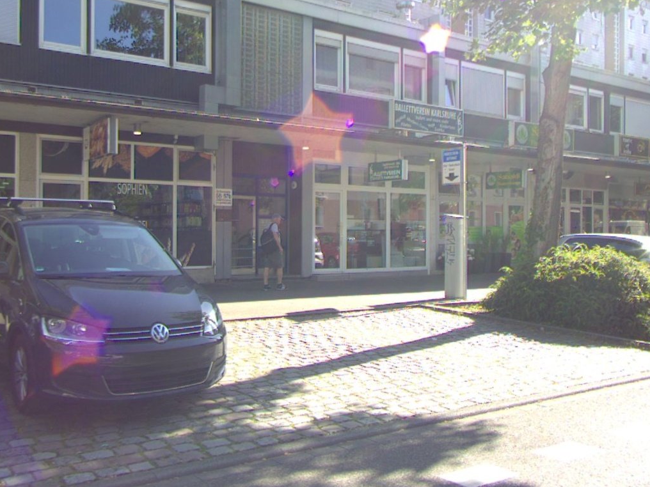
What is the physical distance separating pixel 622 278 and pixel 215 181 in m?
8.58

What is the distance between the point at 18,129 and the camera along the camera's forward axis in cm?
1193

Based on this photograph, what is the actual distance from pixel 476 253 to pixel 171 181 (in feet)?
34.6

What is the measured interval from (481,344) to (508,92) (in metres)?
16.0

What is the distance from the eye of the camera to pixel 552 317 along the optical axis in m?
10.9

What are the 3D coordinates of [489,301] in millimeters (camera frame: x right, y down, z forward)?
(2868, 990, 11880)

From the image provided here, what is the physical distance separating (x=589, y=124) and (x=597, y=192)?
2.47 m

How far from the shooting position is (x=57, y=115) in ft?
40.2

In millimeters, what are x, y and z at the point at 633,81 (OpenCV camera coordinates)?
(11970, -6174, 26812)

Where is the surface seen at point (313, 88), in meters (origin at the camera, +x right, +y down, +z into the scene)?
(-0.34, -3.97, 16.81)

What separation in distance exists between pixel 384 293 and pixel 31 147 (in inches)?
306

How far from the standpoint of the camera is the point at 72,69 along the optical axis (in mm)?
12694

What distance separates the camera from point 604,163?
23.2 m

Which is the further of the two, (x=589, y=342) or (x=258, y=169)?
(x=258, y=169)

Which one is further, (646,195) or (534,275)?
(646,195)

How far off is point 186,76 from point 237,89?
4.93 feet

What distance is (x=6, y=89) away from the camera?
32.6 ft

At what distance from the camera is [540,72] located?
11717 mm

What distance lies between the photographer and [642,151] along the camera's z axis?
76.9 feet

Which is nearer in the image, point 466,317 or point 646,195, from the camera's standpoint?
point 466,317

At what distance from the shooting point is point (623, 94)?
1054 inches

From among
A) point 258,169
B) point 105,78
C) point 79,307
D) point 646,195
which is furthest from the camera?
point 646,195

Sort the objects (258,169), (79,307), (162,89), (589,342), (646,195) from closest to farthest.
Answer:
(79,307) → (589,342) → (162,89) → (258,169) → (646,195)
